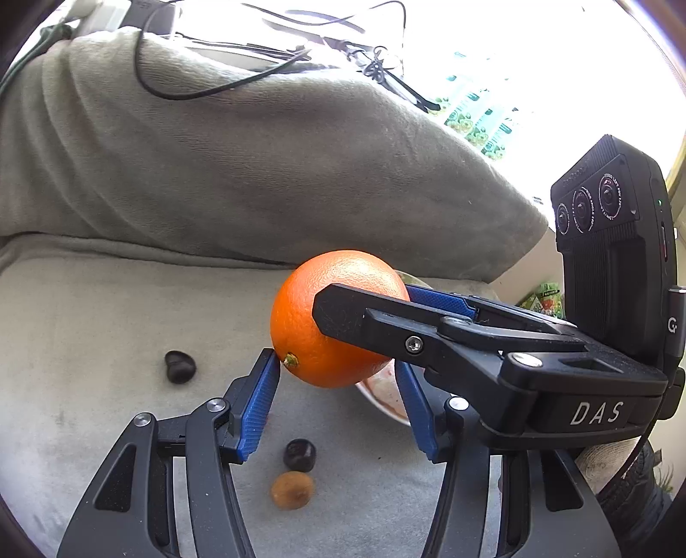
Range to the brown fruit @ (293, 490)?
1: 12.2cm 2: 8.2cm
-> 1
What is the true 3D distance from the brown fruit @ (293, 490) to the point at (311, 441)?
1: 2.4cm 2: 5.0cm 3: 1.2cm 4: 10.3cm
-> 2
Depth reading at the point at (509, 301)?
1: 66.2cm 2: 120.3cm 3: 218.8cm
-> 1
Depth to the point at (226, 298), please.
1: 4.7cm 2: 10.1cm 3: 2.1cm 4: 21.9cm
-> 4
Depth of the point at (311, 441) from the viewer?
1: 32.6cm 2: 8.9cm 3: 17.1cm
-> 3
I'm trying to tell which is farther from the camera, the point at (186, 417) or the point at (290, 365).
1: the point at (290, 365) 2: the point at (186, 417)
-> 1
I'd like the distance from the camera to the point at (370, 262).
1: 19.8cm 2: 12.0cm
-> 2
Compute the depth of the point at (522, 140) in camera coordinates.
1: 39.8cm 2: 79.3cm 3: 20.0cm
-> 1
